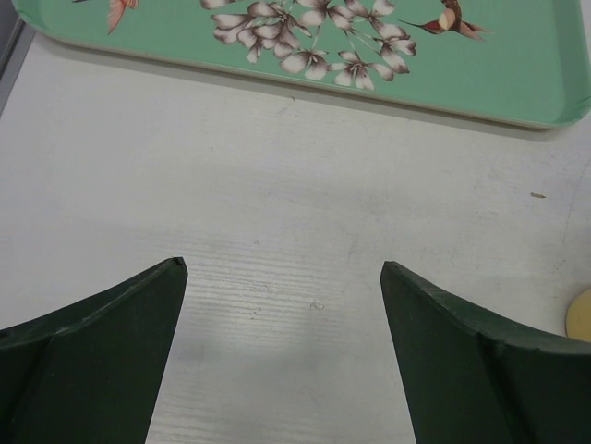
(1) Is the point at <56, 210> in excess of 120 mm from the lens? Return a boolean.
Solution: True
(2) In this image, which is closer: the point at <65, 335> or the point at <379, 393>?
Solution: The point at <65, 335>.
(3) I want to know how far the point at <299, 321> is from the camera.
Solution: 228 mm.
(4) Estimate the camera's range to the point at <516, 252>.
Solution: 260 mm.
(5) Depth of the point at <187, 87> from the viewer?
Solution: 265 mm.
(6) Checking: how far is the point at <516, 252> from the point at <187, 87>?
Solution: 267 mm.
(7) Let me know the depth of the point at <453, 57>.
Solution: 300 mm.
